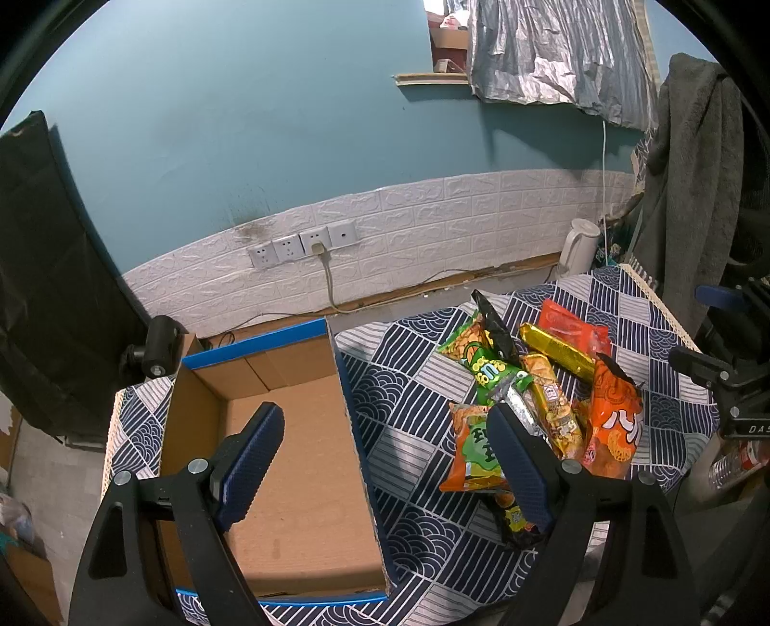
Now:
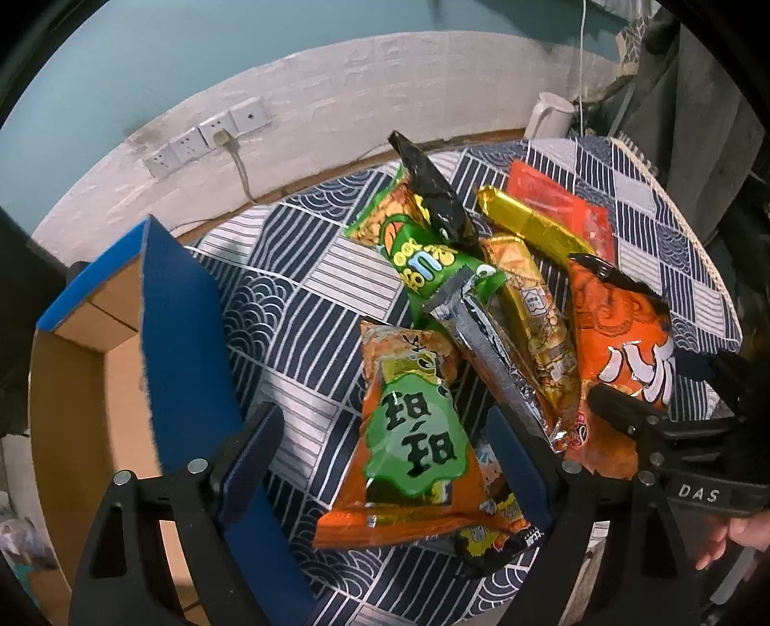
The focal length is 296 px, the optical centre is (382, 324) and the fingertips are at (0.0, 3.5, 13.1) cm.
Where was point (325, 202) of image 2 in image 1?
[425, 327]
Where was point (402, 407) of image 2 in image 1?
[482, 434]
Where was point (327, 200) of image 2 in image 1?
[426, 326]
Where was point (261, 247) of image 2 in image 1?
[383, 351]
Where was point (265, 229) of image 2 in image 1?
[385, 340]
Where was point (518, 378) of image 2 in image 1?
[540, 433]
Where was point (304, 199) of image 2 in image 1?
[411, 323]
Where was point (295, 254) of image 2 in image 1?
[407, 358]
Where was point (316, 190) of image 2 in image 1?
[419, 318]
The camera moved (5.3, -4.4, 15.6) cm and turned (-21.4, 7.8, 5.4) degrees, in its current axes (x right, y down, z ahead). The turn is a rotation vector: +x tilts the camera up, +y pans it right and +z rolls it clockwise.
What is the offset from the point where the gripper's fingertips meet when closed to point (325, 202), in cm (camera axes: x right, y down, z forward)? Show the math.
Match in image 1: (425, 327)
Lens distortion: too large to triangulate
Estimated depth: about 26.8 cm
Right of the camera: about -5.6 cm
Down from the camera: about -12.0 cm
From the fingertips = (right, down, depth) - fingertips = (-5.6, -12.0, 26.8) - (0.0, 3.5, 13.1) = (-5.6, -15.5, 13.7) cm
Would the fingertips close on that exact spot? no
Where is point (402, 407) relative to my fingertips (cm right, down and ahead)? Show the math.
Match in image 1: (482, 434)
Lens distortion: too large to triangulate
Estimated depth: about 13.3 cm
Right of the camera = (x - centre x) * depth / focal length = (402 - 382) * 13.3 / 296 = 0.9 cm
Down from the camera = (y - centre y) * depth / focal length = (407 - 324) * 13.3 / 296 = 3.7 cm
From the fingertips = (right, down, depth) - fingertips = (0.9, 3.7, 13.3) - (0.0, 3.5, 13.1) = (0.9, 0.2, 0.2) cm
Would the fingertips close on that exact spot? yes
